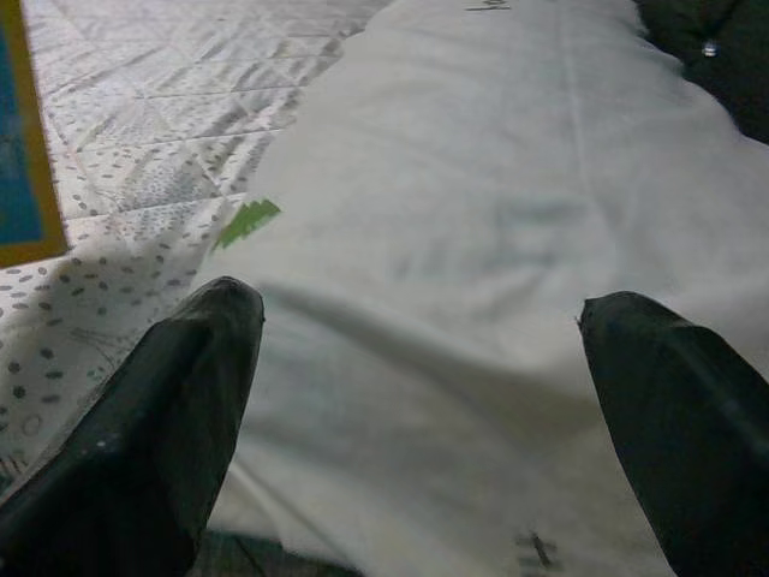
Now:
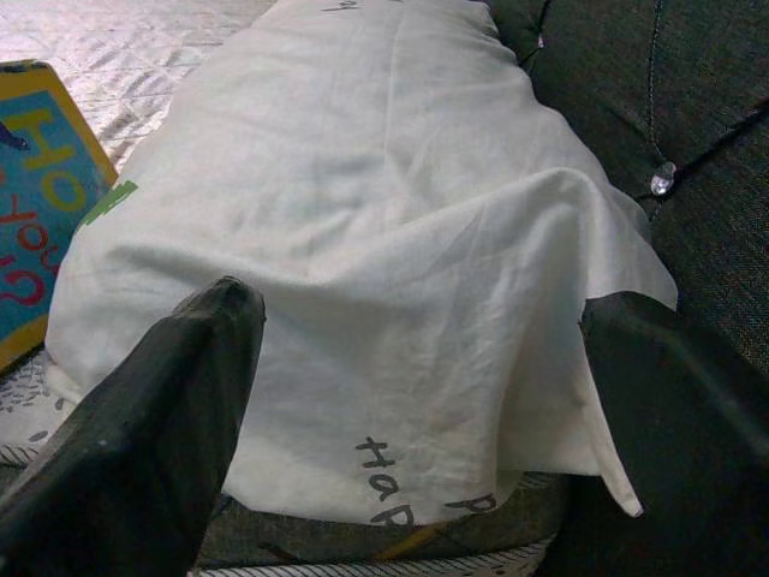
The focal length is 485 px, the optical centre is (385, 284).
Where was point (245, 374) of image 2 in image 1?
on the gripper
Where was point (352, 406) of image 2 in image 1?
[521, 499]
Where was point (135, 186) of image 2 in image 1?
[276, 209]
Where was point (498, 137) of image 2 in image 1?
[724, 186]
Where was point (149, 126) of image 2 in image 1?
[259, 122]
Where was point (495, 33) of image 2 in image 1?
[648, 35]
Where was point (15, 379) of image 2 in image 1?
hidden
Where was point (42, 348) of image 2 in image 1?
hidden
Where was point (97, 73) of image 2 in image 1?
[208, 64]
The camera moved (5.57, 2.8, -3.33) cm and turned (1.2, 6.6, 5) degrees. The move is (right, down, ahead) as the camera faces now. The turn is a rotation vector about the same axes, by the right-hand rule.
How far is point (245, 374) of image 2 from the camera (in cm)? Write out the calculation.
Same point in image 1: it moves with the camera, so can't triangulate
Estimated depth ≈ 9.1 cm
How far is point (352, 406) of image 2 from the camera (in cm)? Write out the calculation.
Same point in image 1: (521, 499)
Lens distortion: small
With the camera's turn undone = (521, 499) rotated by (-1.2, -6.6, -5) degrees = (482, 495)
Shift in x = 482 − 352 = 130 px
Pixels from centre = 482 − 385 = 97 px
Depth = (focal length × move right − pixels from centre × move ahead) ÷ shift = (485 × 5.57 − 97 × (-3.33)) ÷ 130 = (2701.45 − (-323.01)) ÷ 130 = 3024.46 ÷ 130 = 23.3 cm
